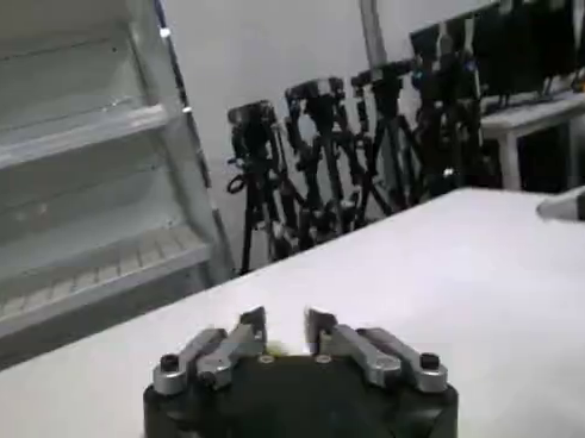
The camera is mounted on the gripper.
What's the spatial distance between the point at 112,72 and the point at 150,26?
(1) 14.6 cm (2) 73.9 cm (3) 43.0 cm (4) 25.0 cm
3
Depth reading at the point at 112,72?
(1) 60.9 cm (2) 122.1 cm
2
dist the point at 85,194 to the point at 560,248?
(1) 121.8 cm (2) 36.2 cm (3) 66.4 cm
1
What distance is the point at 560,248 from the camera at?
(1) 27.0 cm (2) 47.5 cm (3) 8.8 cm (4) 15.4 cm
2
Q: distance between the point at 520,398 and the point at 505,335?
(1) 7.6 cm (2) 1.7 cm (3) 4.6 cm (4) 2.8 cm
1
